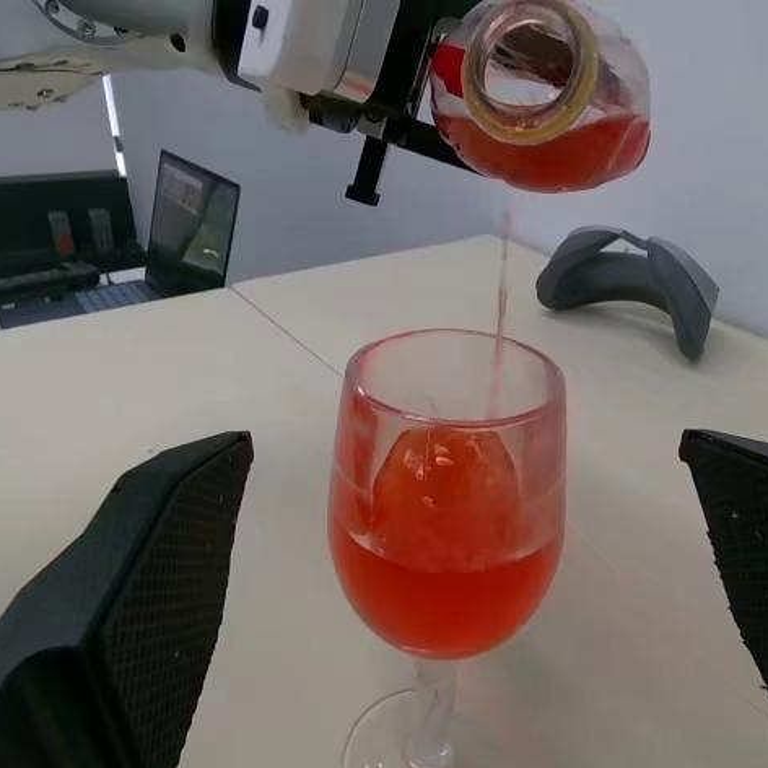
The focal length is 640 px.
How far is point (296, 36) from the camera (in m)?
0.159
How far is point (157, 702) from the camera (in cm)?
6.7
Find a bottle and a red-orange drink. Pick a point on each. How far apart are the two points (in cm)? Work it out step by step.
Bottle: pixel (565, 134), depth ≈ 16.5 cm
Red-orange drink: pixel (441, 565), depth ≈ 16.0 cm
Gap across the image ≈ 11.4 cm
Depth gap = 16.5 − 16.0 = 0.5 cm
Total distance = √(gap across the image² + depth gap²) = √(11.4² + 0.5²) = 11.4 cm
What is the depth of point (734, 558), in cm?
8.8
